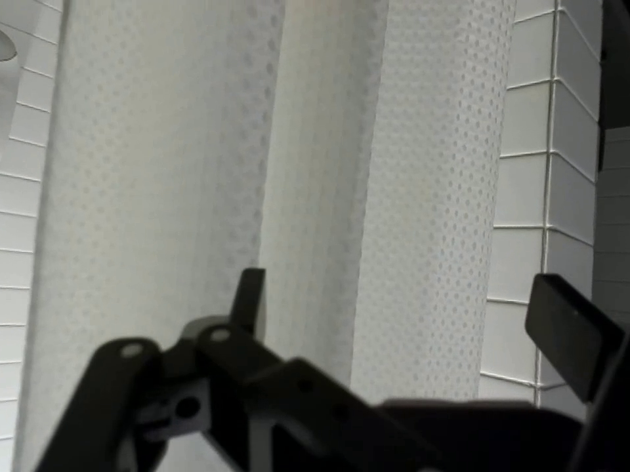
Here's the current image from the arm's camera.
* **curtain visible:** Y
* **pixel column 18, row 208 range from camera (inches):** 36.2
